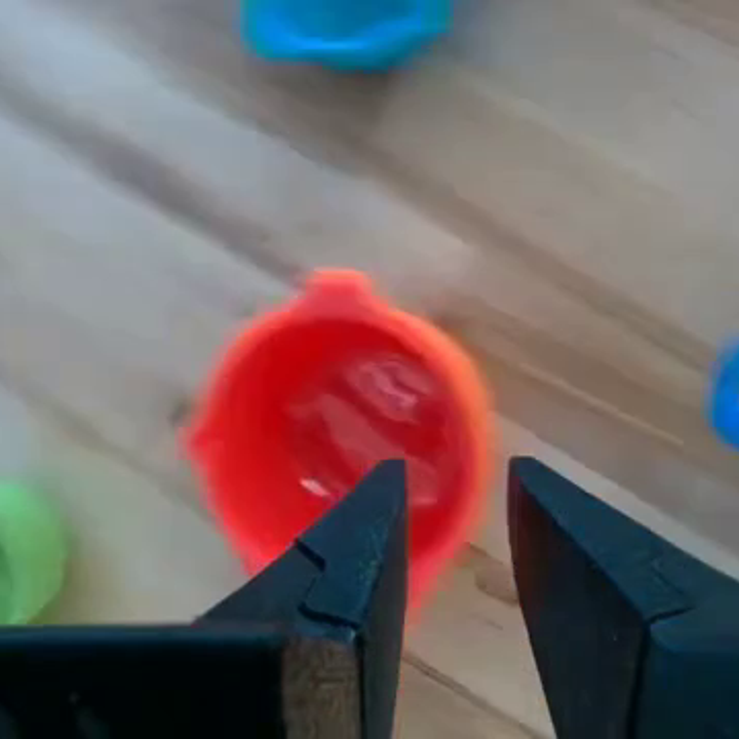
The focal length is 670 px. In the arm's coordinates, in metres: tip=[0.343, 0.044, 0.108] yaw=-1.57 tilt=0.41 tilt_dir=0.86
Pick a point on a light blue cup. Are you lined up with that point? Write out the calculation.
Light blue cup: at (354, 48)
Going straight down, the gripper lands at: (541, 395)
Error right in the picture: about -0.053 m
Error up in the picture: about 0.104 m
Picture right, in the arm's axes = (cos(yaw), sin(yaw)) = (cos(-1.57), sin(-1.57)) = (0.001, -1.000)
Picture up, in the arm's axes = (-sin(yaw), cos(yaw)) = (1.000, 0.001)
Move = error right * picture right + error up * picture up = -0.053 * (0.001, -1.000) + 0.104 * (1.000, 0.001) = (0.104, 0.053) m
Target = tip + move = (0.343, 0.044) + (0.104, 0.053) = (0.447, 0.097) m
Length of the move = sqrt(0.104^2 + 0.053^2) = 0.117 m
Lined up (within 0.02 m)? 0.117 >= 0.02, so no
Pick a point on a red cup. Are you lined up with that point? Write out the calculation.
Red cup: at (343, 391)
Going straight down, the gripper lands at: (541, 395)
Error right in the picture: about -0.058 m
Error up in the picture: about 0.003 m
Picture right, in the arm's axes = (cos(yaw), sin(yaw)) = (cos(-1.57), sin(-1.57)) = (0.001, -1.000)
Picture up, in the arm's axes = (-sin(yaw), cos(yaw)) = (1.000, 0.001)
Move = error right * picture right + error up * picture up = -0.058 * (0.001, -1.000) + 0.003 * (1.000, 0.001) = (0.003, 0.058) m
Target = tip + move = (0.343, 0.044) + (0.003, 0.058) = (0.346, 0.102) m
Length of the move = sqrt(0.003^2 + 0.058^2) = 0.058 m
Lined up (within 0.02 m)? 0.058 >= 0.02, so no
